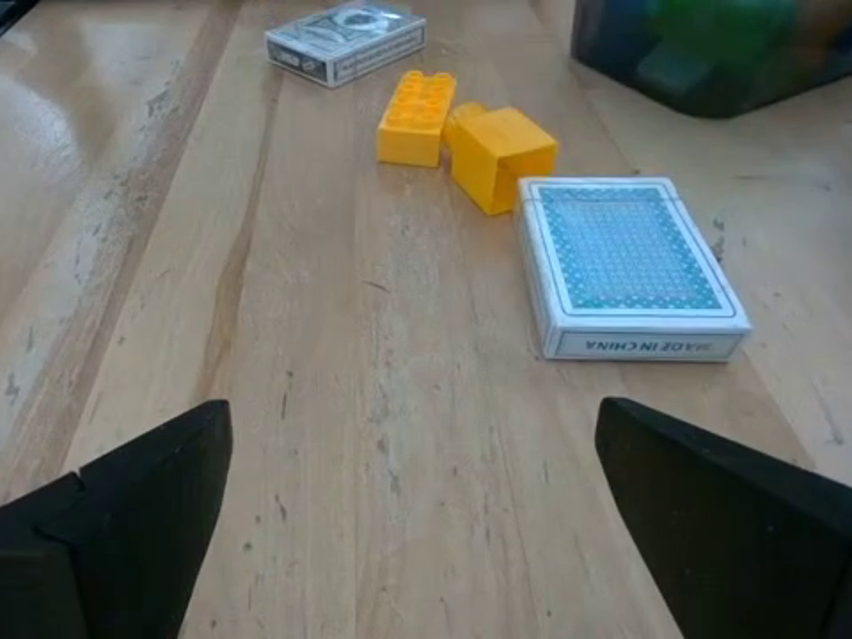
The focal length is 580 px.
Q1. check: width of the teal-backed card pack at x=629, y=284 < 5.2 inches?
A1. Yes.

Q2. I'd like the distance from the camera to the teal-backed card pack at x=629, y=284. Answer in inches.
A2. 8.1 inches.

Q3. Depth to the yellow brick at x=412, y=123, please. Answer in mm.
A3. 289 millimetres.

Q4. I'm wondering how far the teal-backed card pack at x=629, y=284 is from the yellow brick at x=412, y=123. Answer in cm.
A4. 13.9 centimetres.

